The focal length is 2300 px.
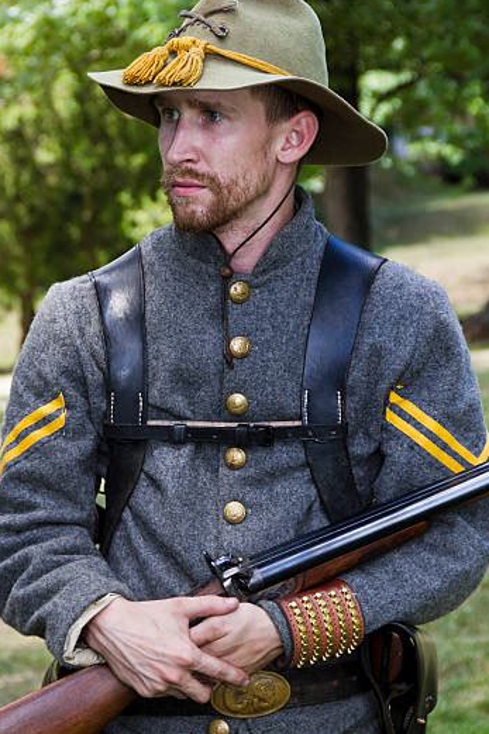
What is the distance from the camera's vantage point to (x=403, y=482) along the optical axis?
15.6 feet

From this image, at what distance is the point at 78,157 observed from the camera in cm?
4470

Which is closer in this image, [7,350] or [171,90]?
[171,90]

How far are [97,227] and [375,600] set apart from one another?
1720 inches

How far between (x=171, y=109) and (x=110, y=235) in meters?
43.3

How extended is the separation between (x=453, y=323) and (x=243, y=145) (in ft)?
1.89

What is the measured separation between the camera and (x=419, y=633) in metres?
4.73

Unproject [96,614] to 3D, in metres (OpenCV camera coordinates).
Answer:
(-0.29, 0.48, 4.45)

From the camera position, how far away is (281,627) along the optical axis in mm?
4503

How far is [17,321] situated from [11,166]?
1153 centimetres

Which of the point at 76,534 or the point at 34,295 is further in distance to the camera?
the point at 34,295

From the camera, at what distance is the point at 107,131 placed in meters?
44.8

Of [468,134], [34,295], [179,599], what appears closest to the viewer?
[179,599]

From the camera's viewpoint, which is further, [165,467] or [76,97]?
[76,97]

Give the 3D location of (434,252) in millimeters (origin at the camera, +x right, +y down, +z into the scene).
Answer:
(4455, -2673, 53931)

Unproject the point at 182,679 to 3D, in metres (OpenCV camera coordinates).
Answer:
(-0.12, 0.59, 4.35)

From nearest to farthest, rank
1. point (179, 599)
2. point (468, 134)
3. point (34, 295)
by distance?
point (179, 599) < point (468, 134) < point (34, 295)

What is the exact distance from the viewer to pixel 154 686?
4.35 meters

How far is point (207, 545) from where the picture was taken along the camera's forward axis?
4.73 meters

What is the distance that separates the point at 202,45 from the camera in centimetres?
477

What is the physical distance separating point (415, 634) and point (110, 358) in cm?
85

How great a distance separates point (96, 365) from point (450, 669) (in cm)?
550

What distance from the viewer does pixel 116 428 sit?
4767 millimetres
